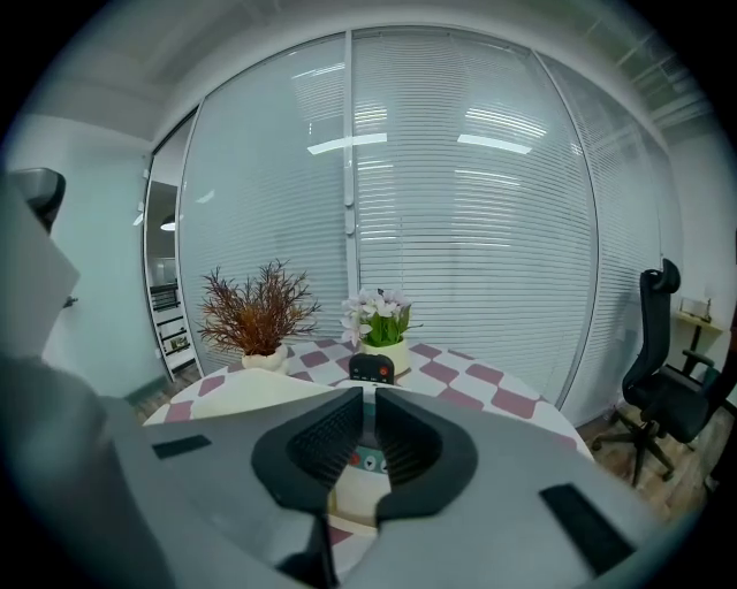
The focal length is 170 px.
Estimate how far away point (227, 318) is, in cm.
29.0
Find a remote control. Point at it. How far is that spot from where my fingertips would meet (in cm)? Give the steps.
Where the fingertips would meet: pixel (356, 380), depth ≈ 10.7 cm
Remote control: pixel (371, 369), depth ≈ 16.4 cm
Ahead = object depth - fingertip depth = 16.4 - 10.7 = 5.7 cm
Right of the fingertips ≈ 1.1 cm
Down from the fingertips ≈ 1.7 cm
Total distance = √(ahead² + right² + down²) = √(5.7² + 1.1² + 1.7²) = 6.0 cm
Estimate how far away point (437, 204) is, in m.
0.545
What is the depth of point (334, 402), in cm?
8.6
